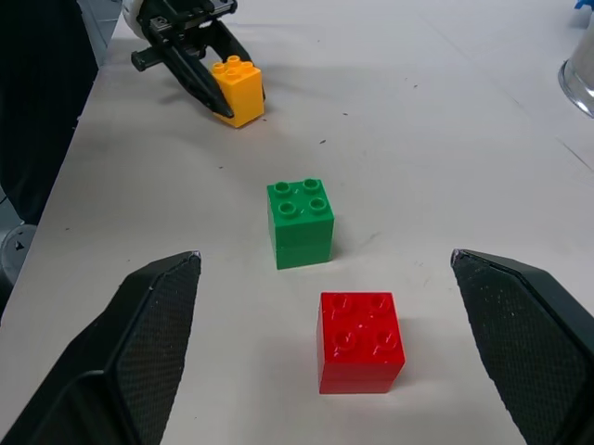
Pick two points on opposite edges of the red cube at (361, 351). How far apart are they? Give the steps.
True size ≈ 4.1 cm
Edges: (361, 293), (361, 392)
Size in the image = 392 - 293 = 99 px
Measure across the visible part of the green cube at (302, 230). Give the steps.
True size ≈ 4.3 cm
Edges: (297, 183), (306, 264)
Size in the image = sqrt((306 - 297)^2 + (264 - 183)^2) = 81 px
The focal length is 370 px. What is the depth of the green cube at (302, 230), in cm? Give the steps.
Depth = focal length * true size / size in the image = 370 * 4.3 / 81 = 19.6 cm
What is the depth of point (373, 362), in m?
0.13
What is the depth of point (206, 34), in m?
0.29
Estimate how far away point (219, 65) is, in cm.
26.7
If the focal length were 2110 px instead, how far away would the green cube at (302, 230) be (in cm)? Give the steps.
Depth = focal length * true size / size in the image = 2110 * 4.3 / 81 = 112.0 cm
